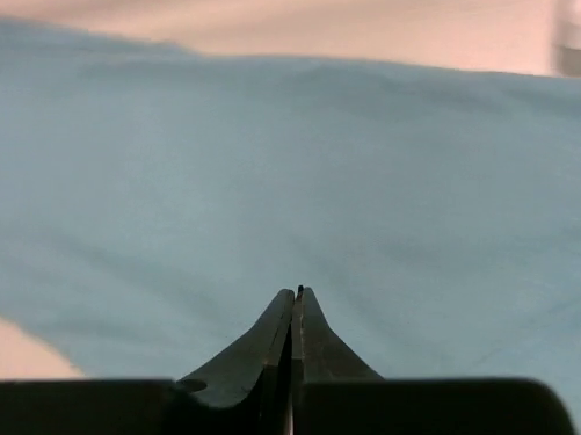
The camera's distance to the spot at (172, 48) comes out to three hundred ninety-five millimetres.
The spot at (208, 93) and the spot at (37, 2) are two hundred twenty-six millimetres apart.
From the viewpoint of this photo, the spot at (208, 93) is three hundred seventy-six millimetres away.
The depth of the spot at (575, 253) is two hundred sixty-three millimetres.
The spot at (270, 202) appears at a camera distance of three hundred forty-four millimetres.
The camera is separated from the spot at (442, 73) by three hundred six millimetres.
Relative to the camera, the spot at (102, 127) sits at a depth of four hundred fourteen millimetres.
